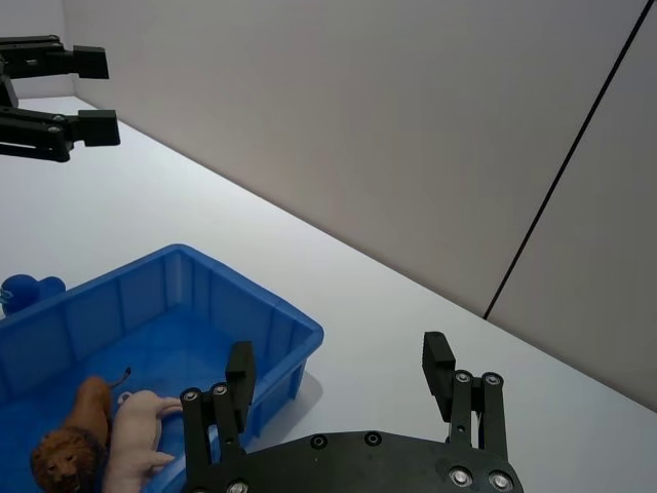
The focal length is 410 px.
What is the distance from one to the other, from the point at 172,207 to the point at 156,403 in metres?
0.353

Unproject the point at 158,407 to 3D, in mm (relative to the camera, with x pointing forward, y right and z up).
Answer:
(295, -123, -118)

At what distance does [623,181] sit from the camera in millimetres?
381

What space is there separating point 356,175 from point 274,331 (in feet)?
0.907

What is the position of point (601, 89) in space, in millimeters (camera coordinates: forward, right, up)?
(369, 253, 145)

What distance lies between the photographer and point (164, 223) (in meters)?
0.553

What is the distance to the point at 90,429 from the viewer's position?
0.245 meters

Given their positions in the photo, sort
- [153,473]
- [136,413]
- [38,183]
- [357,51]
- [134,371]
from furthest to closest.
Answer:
1. [38,183]
2. [357,51]
3. [134,371]
4. [136,413]
5. [153,473]

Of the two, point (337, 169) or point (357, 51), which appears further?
point (337, 169)

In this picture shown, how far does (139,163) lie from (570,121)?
625mm

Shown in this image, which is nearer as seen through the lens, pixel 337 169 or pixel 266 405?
pixel 266 405

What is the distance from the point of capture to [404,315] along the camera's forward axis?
48.5 cm

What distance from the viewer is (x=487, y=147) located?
1.457ft

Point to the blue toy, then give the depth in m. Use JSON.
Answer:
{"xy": [26, 292], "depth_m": 0.352}

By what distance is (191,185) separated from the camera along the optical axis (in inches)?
25.68

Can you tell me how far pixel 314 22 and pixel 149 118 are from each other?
425mm

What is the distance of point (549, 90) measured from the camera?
1.285 feet

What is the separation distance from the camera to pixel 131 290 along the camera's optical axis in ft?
1.179
